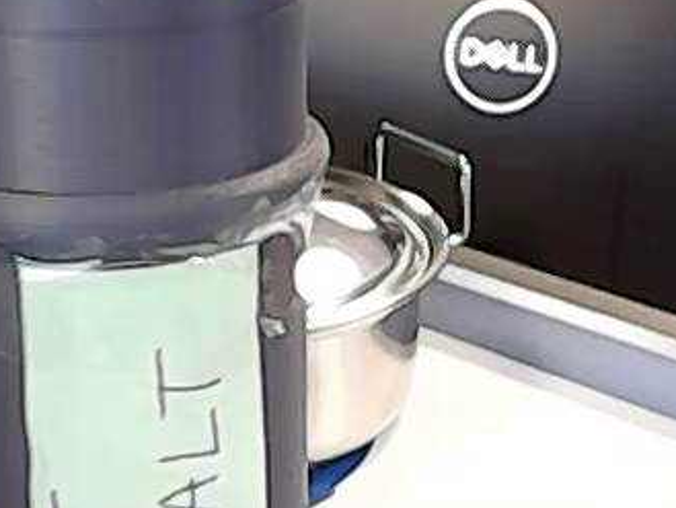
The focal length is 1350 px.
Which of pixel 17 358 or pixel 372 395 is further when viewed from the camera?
pixel 372 395

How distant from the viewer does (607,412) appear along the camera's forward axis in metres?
0.296

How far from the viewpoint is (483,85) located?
649 mm

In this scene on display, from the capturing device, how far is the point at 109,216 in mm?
133

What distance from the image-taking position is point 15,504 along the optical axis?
14.8 cm

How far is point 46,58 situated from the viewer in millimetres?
128

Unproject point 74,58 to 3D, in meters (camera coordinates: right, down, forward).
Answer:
(-0.025, -0.018, 0.128)

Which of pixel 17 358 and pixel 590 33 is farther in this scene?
pixel 590 33

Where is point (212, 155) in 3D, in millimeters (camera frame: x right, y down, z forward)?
(-13, -10, 136)

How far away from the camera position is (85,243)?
0.439ft

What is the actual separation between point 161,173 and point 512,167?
528mm

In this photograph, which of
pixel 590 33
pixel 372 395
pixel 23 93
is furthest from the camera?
pixel 590 33

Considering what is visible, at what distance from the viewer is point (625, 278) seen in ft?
2.060

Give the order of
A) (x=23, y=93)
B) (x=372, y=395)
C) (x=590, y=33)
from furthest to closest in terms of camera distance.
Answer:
(x=590, y=33), (x=372, y=395), (x=23, y=93)

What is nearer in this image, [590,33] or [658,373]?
[658,373]

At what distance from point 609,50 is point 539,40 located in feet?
0.115

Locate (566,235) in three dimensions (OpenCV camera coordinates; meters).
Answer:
(0.109, -0.009, 0.643)

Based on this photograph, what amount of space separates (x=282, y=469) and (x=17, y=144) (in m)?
0.049

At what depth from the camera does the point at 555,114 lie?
0.631 meters

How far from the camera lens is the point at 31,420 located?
143 mm

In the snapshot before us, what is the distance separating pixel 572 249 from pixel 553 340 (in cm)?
33.8
